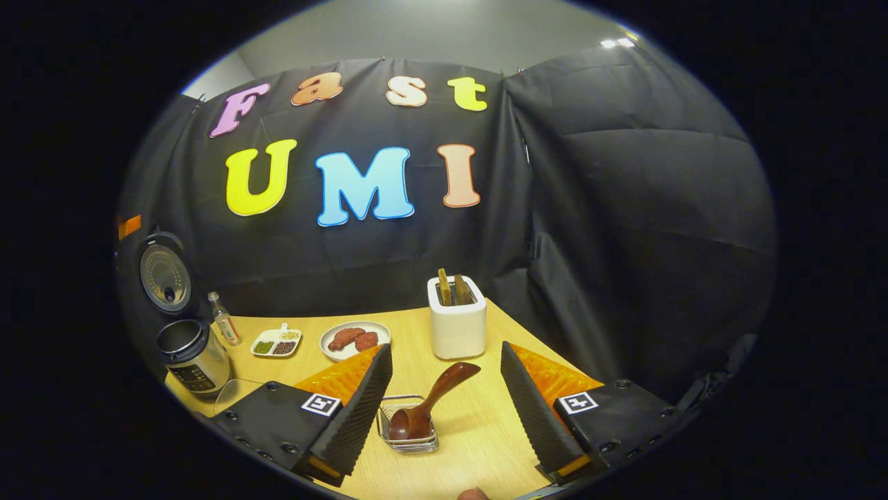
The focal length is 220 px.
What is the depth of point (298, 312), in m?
0.704
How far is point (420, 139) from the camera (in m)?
0.783
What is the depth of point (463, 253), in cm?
93.0
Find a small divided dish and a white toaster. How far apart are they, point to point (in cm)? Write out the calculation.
Small divided dish: at (275, 343), depth ~ 45.1 cm
White toaster: at (456, 320), depth ~ 42.9 cm
Difference across the image ~ 53.4 cm
Depth difference = 45.1 - 42.9 = 2.2 cm
Straight-line distance = sqrt(difference across the image**2 + depth difference**2) = sqrt(53.4**2 + 2.2**2) = 53.4 cm
